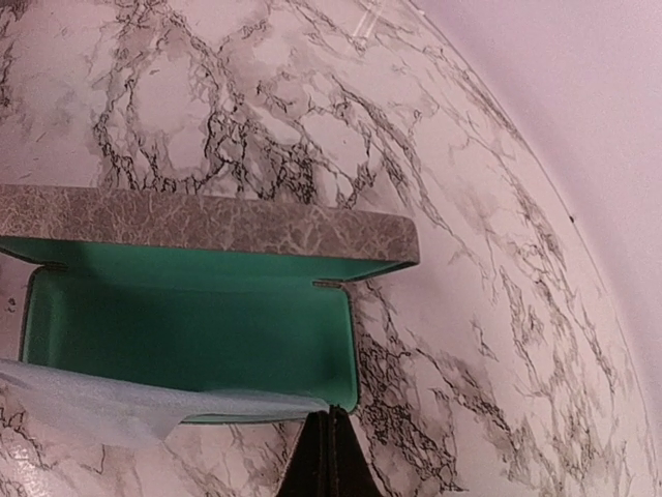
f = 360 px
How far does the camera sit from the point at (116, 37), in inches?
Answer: 8.6 in from the camera.
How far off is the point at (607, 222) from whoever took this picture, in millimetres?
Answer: About 316 mm.
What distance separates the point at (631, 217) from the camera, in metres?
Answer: 0.290 m from the camera.
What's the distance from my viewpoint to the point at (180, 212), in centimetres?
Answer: 9.7 cm.
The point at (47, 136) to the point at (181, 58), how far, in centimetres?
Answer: Estimated: 11.5 cm.
